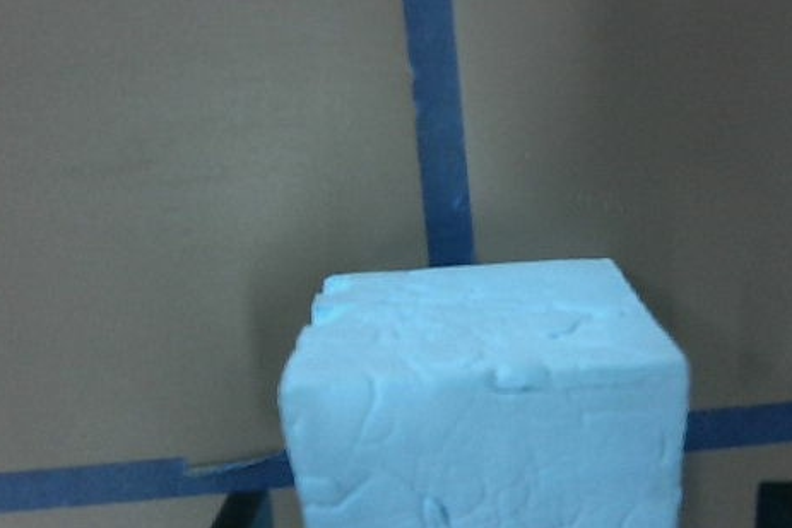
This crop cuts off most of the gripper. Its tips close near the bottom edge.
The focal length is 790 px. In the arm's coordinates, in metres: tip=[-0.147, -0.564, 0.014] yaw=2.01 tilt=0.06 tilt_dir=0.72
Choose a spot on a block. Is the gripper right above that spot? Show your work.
Block: pixel (483, 417)
Going straight down, the gripper lands at: (501, 459)
Offset right in the picture ≈ -0.007 m
Offset up in the picture ≈ 0.037 m
Picture right, in the arm's axes = (cos(yaw), sin(yaw)) = (cos(2.01), sin(2.01)) = (-0.425, 0.905)
Picture up, in the arm's axes = (-sin(yaw), cos(yaw)) = (-0.905, -0.425)
Move = offset right × picture right + offset up × picture up = -0.007 × (-0.425, 0.905) + 0.037 × (-0.905, -0.425) = (-0.031, -0.022) m
Goal = tip + move = (-0.147, -0.564) + (-0.031, -0.022) = (-0.178, -0.586) m
Distance to move = √((-0.031)² + (-0.022)²) = 0.038 m
Lined up (within 0.02 m)? 0.038 ≥ 0.02, so no
